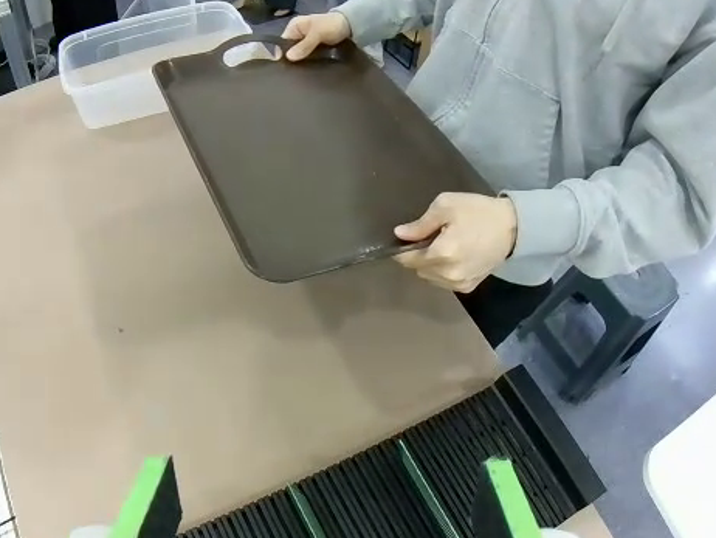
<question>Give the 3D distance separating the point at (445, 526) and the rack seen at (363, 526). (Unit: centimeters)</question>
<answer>8.5cm</answer>
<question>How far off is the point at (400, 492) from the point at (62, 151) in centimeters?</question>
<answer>72.5cm</answer>
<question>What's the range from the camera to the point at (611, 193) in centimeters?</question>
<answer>52.1cm</answer>
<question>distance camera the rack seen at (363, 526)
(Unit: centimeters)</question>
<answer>51.4cm</answer>
